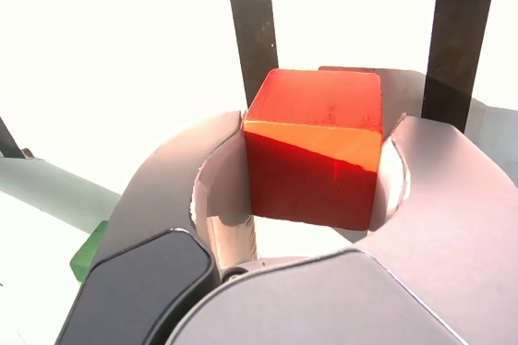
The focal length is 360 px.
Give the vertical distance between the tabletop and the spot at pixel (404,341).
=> Around 12.1 centimeters.
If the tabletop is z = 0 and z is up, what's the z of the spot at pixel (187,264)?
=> Around 11.3 centimeters.
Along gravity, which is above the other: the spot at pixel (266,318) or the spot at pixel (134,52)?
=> The spot at pixel (266,318).
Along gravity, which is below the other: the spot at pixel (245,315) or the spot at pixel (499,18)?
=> The spot at pixel (499,18).
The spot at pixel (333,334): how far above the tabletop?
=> Around 12.2 centimeters.
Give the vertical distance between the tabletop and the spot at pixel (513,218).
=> Around 9.3 centimeters.
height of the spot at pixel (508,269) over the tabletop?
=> Around 10.5 centimeters.
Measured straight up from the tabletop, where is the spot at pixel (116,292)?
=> Around 12.1 centimeters.
